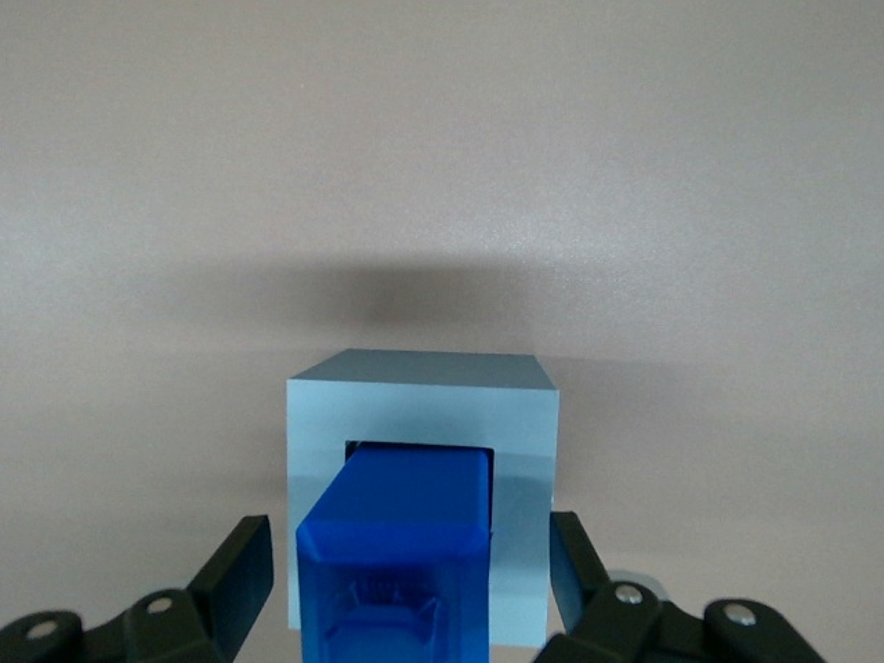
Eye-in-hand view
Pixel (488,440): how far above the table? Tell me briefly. Relative to the table, the height of pixel (488,440) is 0.075m.
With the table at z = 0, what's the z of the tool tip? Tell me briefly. The tool tip's height over the table is 0.104m.
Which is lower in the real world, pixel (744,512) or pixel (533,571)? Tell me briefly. The one that's lower is pixel (744,512).
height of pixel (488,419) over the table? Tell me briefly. Measured up from the table, pixel (488,419) is at 0.075m.
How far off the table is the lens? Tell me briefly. The camera is 0.254m above the table.
